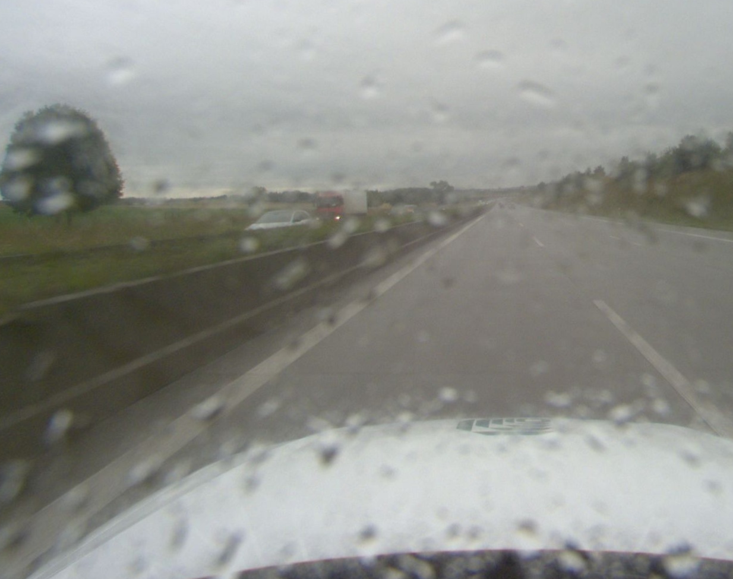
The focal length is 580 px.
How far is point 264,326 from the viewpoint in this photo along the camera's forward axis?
7.55 metres

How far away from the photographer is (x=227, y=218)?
6007 centimetres

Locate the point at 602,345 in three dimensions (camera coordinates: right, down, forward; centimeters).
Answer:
(252, 62, 593)

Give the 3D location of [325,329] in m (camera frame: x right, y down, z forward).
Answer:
(-0.42, 0.46, 7.65)

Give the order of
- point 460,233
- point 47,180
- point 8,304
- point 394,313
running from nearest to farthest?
1. point 8,304
2. point 394,313
3. point 460,233
4. point 47,180

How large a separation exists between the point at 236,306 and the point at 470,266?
25.6 ft

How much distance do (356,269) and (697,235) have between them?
18.5 metres

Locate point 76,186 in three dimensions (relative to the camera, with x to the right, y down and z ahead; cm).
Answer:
(-2022, -780, 4692)

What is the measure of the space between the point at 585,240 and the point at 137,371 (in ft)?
64.2

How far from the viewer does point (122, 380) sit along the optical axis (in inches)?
204

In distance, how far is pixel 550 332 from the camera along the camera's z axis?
668 centimetres

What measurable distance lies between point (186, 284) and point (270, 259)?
203 centimetres

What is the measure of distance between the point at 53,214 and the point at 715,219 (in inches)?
2027

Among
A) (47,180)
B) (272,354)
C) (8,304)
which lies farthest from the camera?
(47,180)

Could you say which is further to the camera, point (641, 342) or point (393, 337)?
point (393, 337)

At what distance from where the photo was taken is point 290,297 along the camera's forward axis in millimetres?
8577

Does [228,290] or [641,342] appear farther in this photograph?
[228,290]

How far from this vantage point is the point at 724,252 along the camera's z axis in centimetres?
1507

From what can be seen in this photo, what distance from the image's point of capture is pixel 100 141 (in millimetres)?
48126

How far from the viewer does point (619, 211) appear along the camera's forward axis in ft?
178

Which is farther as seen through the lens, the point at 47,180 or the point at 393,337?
the point at 47,180

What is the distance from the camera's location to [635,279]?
10422mm

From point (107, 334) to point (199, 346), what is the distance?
1.18 meters
